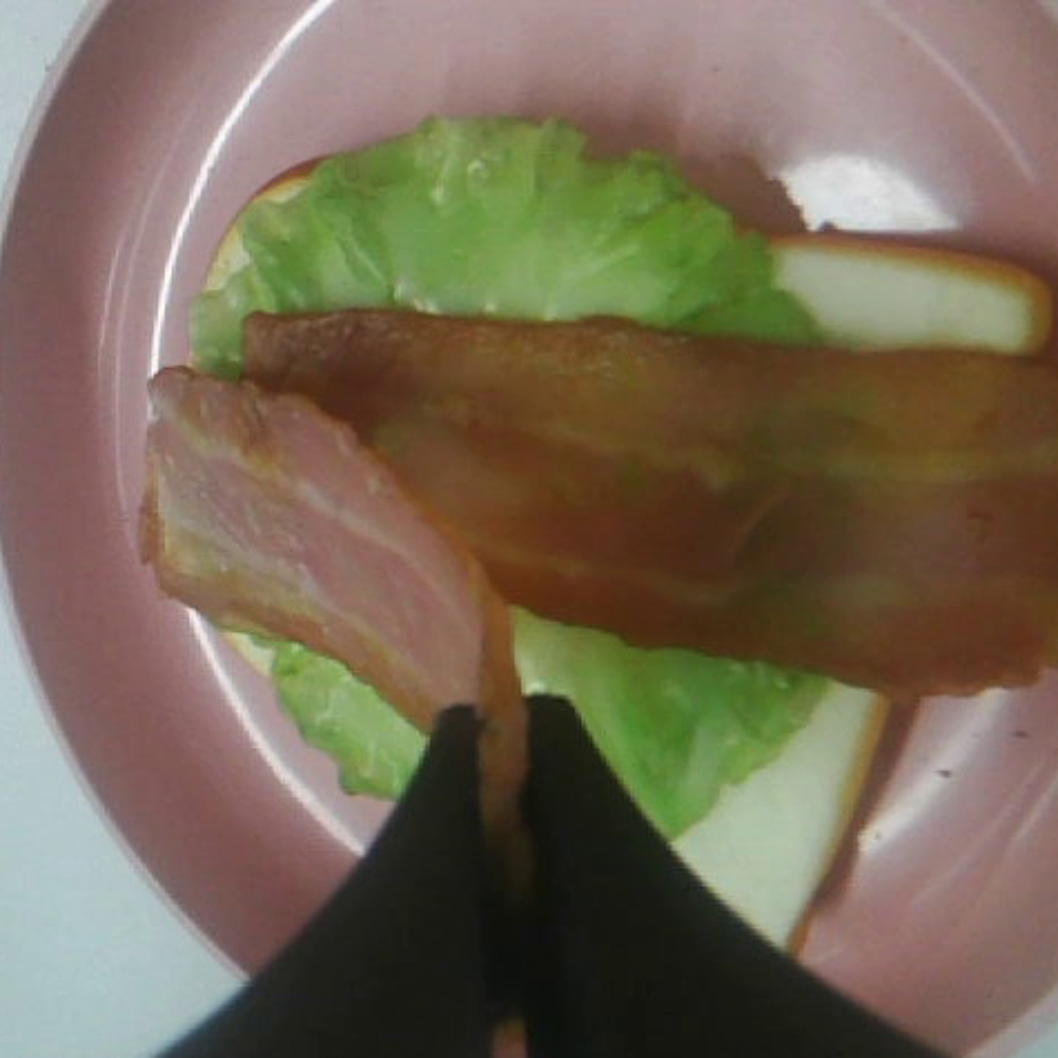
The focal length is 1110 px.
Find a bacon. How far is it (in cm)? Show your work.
Pixel: (858, 517)
Opposite edges: (652, 643), (679, 335)
Apparent size = sqrt((679 - 652)^2 + (643 - 335)^2) = 309 px
Actual size ≈ 4.3 cm
Depth = focal length * actual size / apparent size = 1110 * 4.3 / 309 = 15.4 cm
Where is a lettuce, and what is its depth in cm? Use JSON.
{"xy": [464, 217], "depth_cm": 16.4}
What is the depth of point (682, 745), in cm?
16.1
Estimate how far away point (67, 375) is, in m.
0.219
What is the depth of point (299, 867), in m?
0.218
